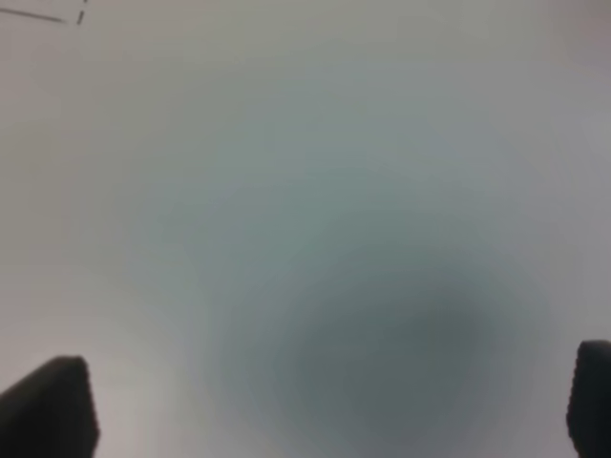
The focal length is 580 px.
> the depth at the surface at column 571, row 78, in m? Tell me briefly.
The surface at column 571, row 78 is at a depth of 0.438 m.
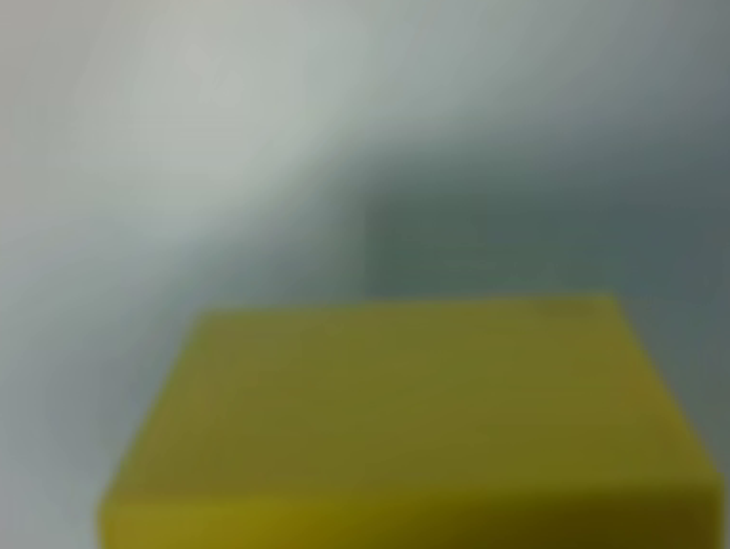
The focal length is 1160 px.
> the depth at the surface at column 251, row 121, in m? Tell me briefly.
The surface at column 251, row 121 is at a depth of 0.163 m.
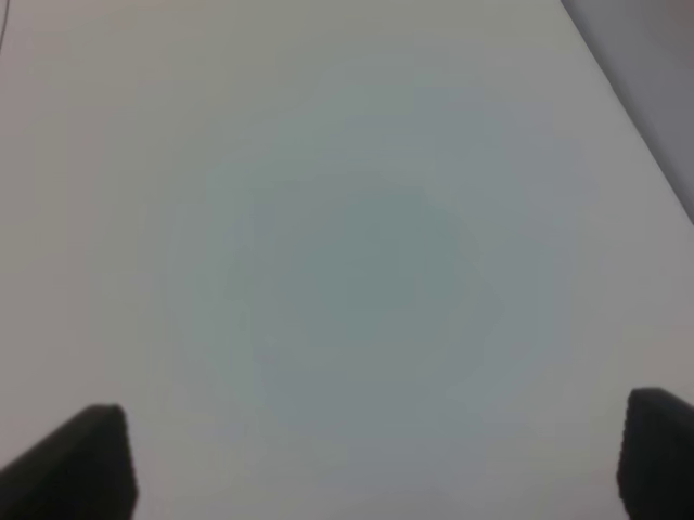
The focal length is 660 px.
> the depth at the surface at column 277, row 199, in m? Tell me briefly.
The surface at column 277, row 199 is at a depth of 0.463 m.
